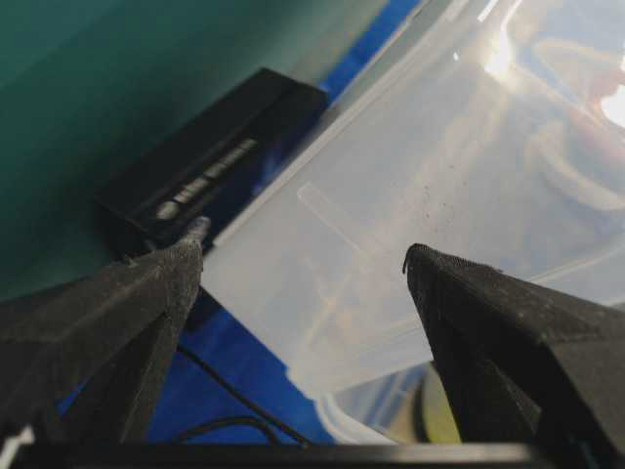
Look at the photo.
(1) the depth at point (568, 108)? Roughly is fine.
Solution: Estimated at 442 mm.
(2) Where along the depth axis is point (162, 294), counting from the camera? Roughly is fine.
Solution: I'd estimate 134 mm.
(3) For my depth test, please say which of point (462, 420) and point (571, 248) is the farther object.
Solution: Point (571, 248).
